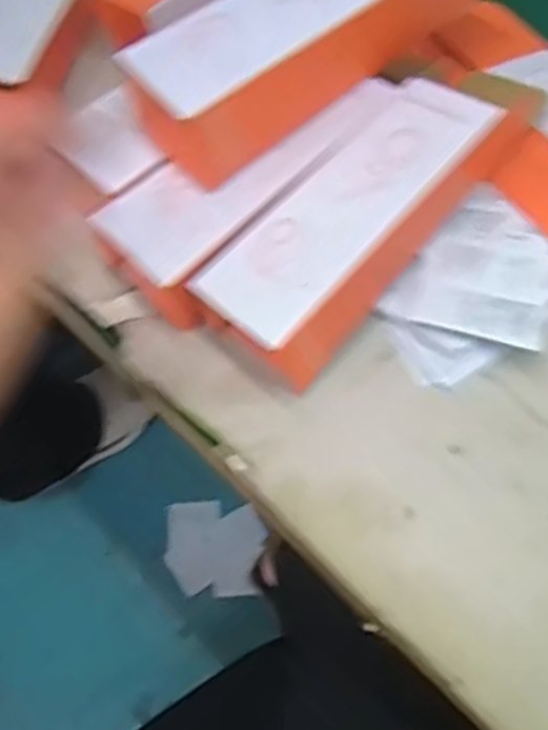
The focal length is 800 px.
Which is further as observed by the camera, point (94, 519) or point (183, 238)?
point (94, 519)

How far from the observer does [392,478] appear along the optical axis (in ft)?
1.335

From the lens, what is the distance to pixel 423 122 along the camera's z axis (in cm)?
41.7

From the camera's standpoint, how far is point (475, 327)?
0.418 m

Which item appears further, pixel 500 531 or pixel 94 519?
pixel 94 519

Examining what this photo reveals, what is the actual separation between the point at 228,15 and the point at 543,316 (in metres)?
0.228

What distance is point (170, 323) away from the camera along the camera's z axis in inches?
18.23

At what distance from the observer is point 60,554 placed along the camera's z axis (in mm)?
1163

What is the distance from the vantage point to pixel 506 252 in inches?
17.31

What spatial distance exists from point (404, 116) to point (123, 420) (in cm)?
86.5

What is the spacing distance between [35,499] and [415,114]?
0.934 meters

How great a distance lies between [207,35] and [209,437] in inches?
8.12

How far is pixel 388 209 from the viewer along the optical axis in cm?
39.9

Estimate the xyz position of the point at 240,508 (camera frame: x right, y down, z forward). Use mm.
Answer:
(-48, 207, 1180)

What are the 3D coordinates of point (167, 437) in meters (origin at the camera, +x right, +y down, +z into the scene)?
(-0.158, 0.107, 1.221)

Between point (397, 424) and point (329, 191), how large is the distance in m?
0.127

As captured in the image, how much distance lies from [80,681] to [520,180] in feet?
3.035

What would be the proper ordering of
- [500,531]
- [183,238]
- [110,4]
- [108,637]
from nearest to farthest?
[500,531] < [183,238] < [110,4] < [108,637]

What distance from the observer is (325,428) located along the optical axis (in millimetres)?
417

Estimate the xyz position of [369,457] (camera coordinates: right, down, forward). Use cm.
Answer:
(4.9, 4.7, 41.1)

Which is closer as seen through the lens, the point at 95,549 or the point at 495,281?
the point at 495,281

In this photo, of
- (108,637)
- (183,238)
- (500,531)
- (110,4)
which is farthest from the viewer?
(108,637)

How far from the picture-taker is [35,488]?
1.193 m
